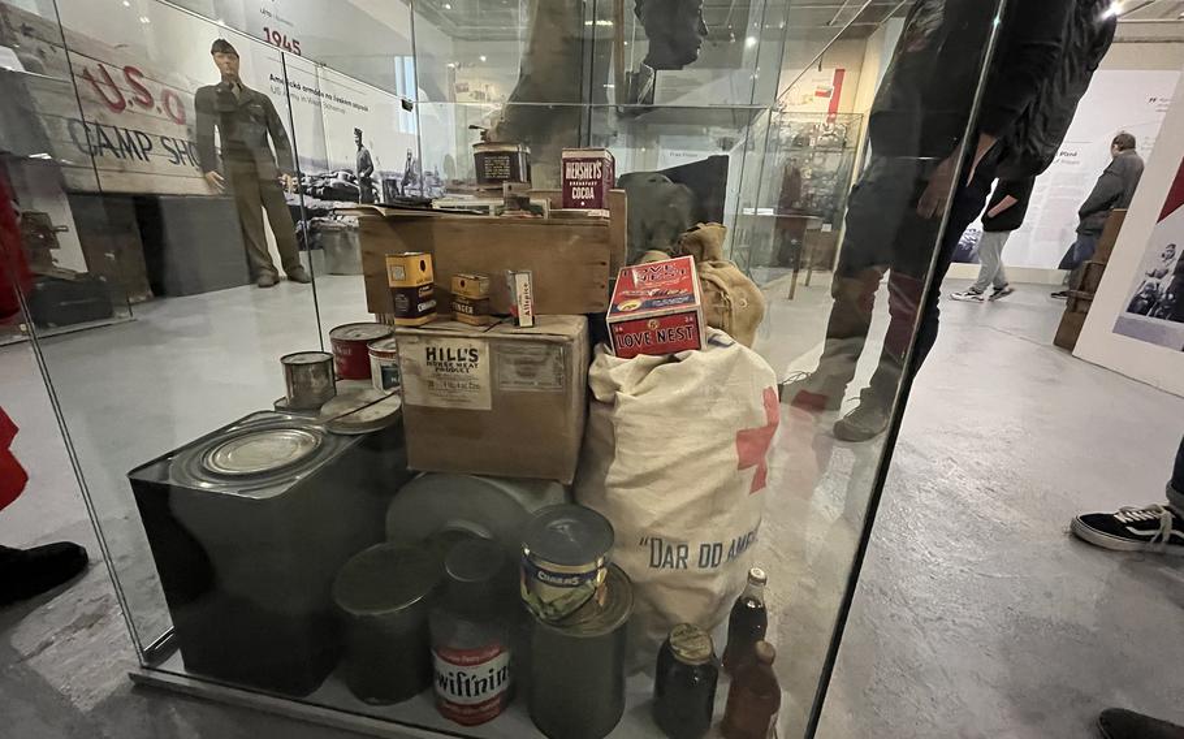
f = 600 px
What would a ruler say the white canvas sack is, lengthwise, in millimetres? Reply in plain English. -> 570 millimetres, roughly.
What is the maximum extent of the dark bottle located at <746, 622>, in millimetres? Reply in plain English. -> Probably 189 millimetres.
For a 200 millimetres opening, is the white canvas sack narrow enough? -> no
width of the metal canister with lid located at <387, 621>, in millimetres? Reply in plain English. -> Close to 138 millimetres.
